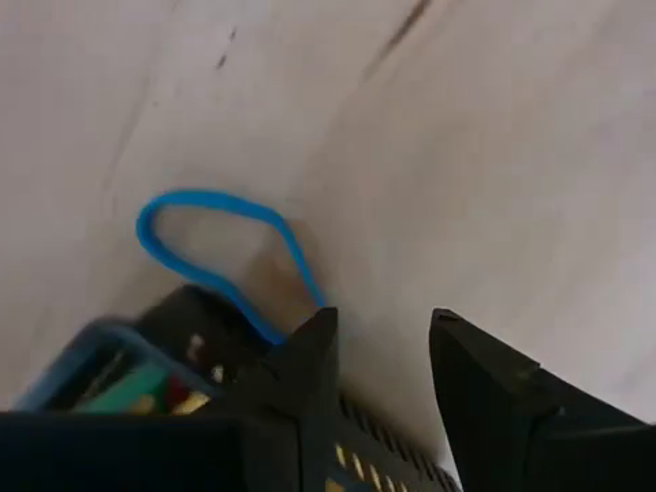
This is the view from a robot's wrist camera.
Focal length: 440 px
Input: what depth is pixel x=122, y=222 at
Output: 13.6 centimeters
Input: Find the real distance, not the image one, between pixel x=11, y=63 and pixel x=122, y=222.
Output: 4.9 centimeters
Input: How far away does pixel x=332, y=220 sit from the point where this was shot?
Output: 13.7 centimeters
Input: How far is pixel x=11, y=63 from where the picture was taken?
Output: 11.9 centimeters
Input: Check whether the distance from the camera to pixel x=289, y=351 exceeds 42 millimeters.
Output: yes
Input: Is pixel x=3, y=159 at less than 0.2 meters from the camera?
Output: yes
